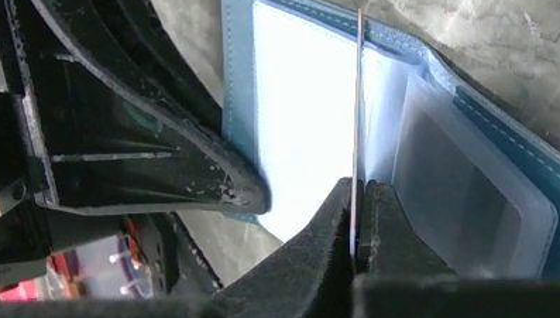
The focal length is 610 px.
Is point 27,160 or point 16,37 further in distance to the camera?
point 27,160

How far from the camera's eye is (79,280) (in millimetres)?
677

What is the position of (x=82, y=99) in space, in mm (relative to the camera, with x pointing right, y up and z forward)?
(-71, 23, 242)

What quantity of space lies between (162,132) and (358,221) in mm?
139

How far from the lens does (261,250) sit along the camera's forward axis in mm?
317

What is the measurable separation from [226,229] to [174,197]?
109 millimetres

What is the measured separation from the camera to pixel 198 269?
423 millimetres

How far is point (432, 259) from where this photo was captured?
9.2 cm

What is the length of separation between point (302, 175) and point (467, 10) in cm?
9.1

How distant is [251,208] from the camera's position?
246 millimetres

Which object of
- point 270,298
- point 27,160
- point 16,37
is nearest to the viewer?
point 270,298

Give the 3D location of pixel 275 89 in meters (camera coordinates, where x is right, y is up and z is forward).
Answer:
(-0.001, 0.024, 0.210)

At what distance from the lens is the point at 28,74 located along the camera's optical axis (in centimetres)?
22.5

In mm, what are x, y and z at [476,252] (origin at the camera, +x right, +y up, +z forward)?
(51, -24, 155)

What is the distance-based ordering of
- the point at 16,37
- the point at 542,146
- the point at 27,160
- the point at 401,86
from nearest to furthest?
the point at 542,146, the point at 401,86, the point at 16,37, the point at 27,160

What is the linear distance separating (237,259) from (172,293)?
0.481ft

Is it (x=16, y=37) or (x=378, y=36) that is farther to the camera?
(x=16, y=37)

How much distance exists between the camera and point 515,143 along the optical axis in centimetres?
14.1

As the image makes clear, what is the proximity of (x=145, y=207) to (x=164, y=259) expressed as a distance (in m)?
0.209

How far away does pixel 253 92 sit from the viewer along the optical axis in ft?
0.725

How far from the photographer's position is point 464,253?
0.159 m

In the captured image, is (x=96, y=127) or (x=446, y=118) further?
(x=96, y=127)

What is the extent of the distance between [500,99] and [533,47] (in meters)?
0.018
